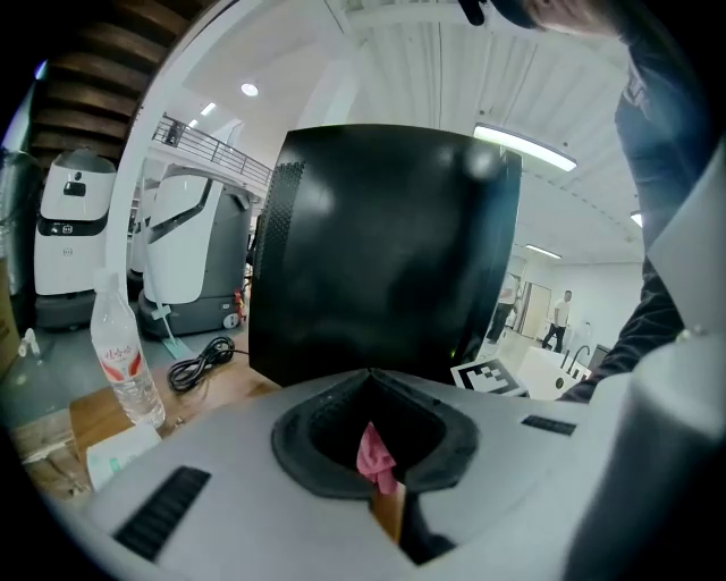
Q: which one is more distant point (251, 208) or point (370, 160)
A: point (251, 208)
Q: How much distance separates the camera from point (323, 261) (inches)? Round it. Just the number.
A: 10
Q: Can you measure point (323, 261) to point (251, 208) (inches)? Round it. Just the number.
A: 50
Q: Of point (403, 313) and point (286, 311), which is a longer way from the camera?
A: point (286, 311)
